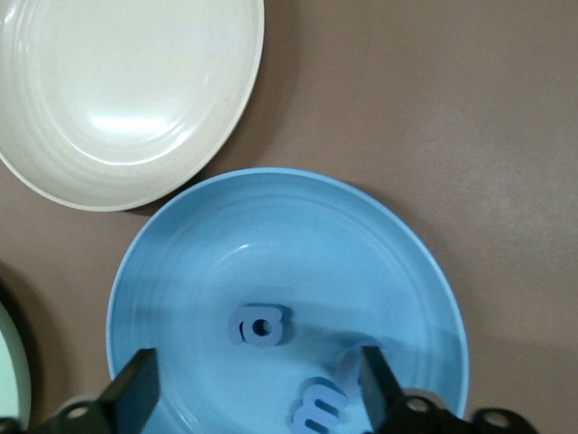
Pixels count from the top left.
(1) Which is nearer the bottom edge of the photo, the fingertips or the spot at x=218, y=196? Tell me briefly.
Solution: The fingertips are nearer the bottom of the photo than the spot at x=218, y=196.
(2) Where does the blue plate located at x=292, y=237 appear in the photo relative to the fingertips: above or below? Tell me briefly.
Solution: In the photo, the blue plate located at x=292, y=237 is above the fingertips.
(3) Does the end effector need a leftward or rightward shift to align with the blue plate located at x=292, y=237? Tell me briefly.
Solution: I'm going with right.
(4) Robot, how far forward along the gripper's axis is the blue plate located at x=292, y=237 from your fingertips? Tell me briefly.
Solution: The blue plate located at x=292, y=237: 5.6 cm.
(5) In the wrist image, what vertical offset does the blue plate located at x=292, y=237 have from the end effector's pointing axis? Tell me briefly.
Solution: It's 4.3 cm up.
